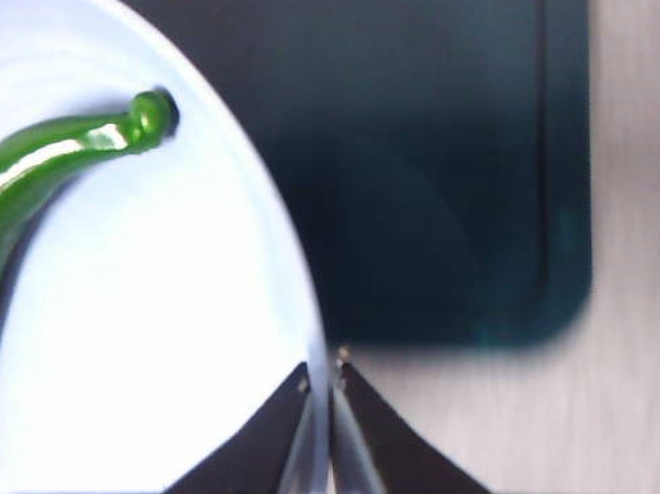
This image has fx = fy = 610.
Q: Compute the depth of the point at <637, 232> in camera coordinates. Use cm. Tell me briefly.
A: The camera sees the point at <637, 232> at a depth of 17.8 cm.
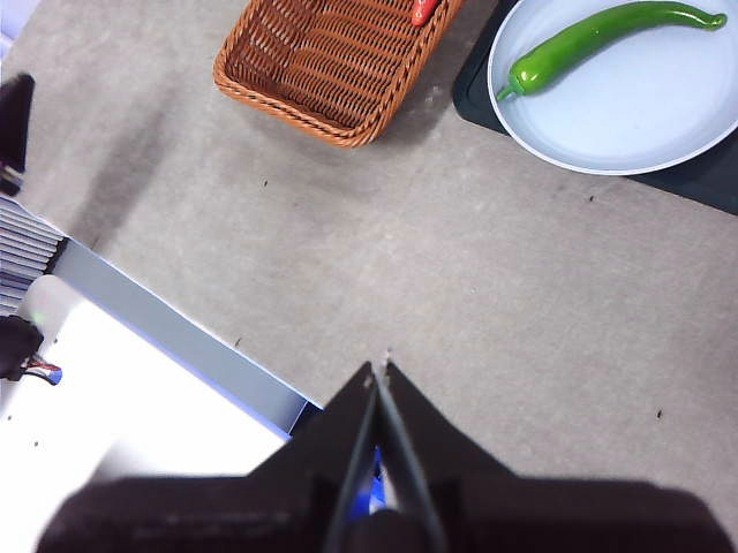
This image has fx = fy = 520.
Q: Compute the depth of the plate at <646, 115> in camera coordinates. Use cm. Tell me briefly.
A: The camera sees the plate at <646, 115> at a depth of 40.0 cm.
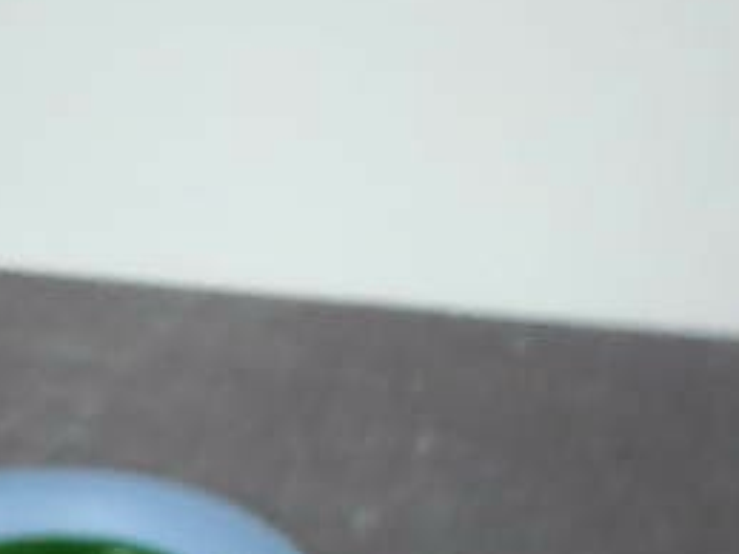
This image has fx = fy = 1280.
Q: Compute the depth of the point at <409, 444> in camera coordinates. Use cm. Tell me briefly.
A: The camera sees the point at <409, 444> at a depth of 59.7 cm.
